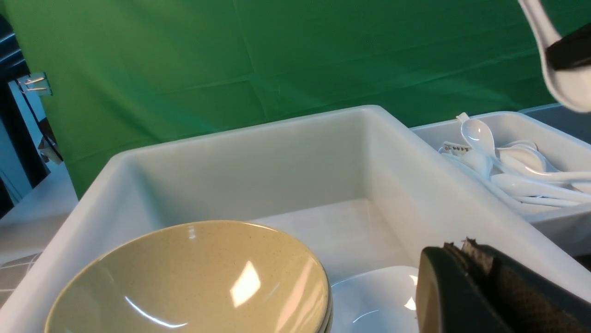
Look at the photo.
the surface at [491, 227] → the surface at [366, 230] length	27.6cm
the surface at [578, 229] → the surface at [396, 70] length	34.4cm
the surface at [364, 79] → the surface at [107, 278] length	46.4cm
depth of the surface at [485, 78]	68.8cm
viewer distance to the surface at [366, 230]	60.4cm
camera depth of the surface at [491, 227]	33.6cm
